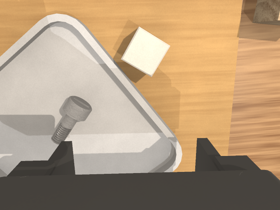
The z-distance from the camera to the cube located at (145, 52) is 14.7 cm.
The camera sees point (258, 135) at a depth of 19.5 cm.
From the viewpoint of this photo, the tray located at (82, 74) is 17.1 cm away.
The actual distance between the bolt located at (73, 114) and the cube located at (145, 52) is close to 6.6 cm.
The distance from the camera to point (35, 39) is 16.2 cm.
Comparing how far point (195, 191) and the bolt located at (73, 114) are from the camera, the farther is the bolt located at (73, 114).
